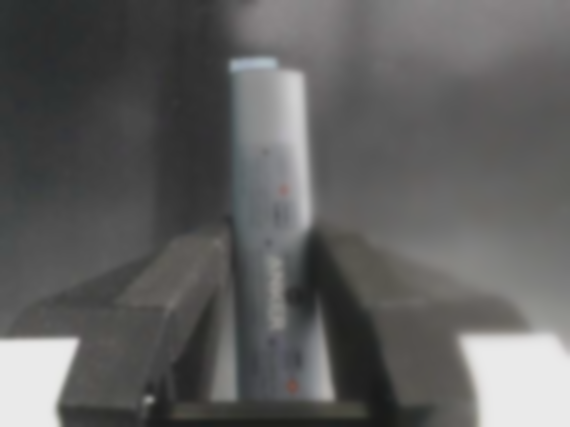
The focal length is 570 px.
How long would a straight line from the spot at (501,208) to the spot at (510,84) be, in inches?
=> around 1.9 in
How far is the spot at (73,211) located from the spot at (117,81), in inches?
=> around 2.0 in
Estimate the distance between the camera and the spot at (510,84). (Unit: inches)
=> around 8.7 in
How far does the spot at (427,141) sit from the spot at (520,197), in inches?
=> around 1.7 in
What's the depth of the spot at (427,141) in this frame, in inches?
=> around 8.6 in
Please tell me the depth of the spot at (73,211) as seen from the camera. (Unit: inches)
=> around 8.2 in
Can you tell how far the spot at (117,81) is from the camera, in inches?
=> around 8.3 in
